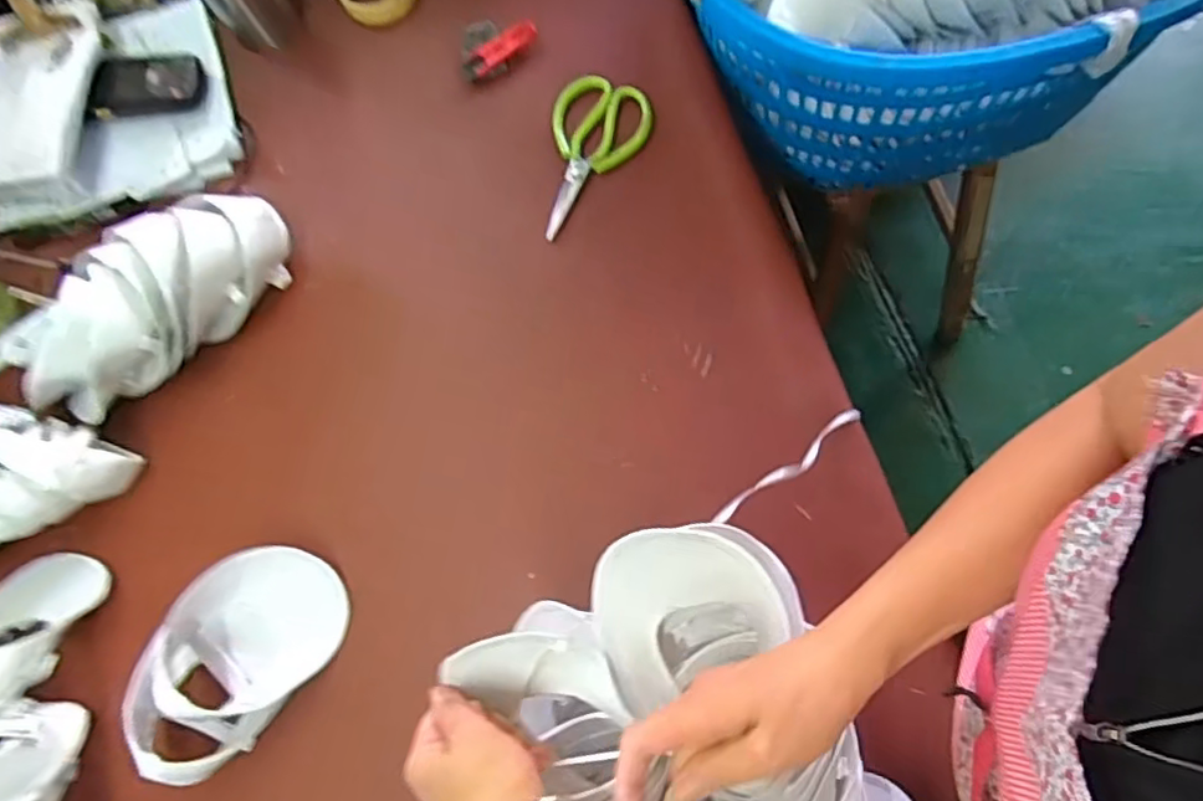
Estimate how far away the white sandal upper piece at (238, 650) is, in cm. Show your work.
Opposite edges: (326, 561), (136, 770)
Physical span ≈ 24.3 cm
Apparent span = √((326 − 136)² + (770 − 561)²) = 282 px
Focal length ≈ 750 px
Distance from the camera = focal length × physical span / apparent span = 750 × 24.3 / 282 = 64.6 cm
